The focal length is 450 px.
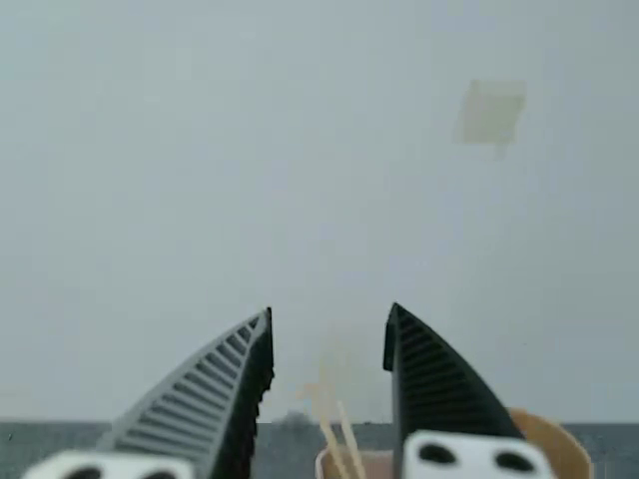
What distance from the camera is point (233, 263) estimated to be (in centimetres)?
43.4

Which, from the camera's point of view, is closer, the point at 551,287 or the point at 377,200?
the point at 377,200

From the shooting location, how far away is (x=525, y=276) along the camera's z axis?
469 mm

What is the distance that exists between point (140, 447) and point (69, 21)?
371mm

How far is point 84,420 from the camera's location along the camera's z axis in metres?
0.49

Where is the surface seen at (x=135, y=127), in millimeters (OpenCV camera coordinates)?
(-152, -94, 377)

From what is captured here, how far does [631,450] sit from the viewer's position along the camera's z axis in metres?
0.53

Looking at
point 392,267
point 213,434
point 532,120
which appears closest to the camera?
point 213,434

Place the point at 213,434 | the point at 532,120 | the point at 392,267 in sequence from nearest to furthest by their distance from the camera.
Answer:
the point at 213,434, the point at 532,120, the point at 392,267

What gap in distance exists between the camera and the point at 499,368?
0.52m

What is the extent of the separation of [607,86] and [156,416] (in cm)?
44.5

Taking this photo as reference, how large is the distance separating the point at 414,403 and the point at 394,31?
1.140 feet

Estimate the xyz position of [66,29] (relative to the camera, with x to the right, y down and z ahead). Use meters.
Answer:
(-0.193, -0.162, 0.346)

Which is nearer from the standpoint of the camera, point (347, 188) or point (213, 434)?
point (213, 434)

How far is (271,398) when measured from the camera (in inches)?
19.75

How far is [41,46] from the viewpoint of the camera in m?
0.35

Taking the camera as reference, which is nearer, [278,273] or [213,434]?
[213,434]

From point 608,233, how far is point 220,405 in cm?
48.0

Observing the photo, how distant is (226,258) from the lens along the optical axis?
43.1cm

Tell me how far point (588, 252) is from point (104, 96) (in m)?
0.48

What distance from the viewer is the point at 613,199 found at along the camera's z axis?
0.44m

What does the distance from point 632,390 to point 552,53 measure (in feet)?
1.40

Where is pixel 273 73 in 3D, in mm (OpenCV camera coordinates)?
(-37, -138, 373)
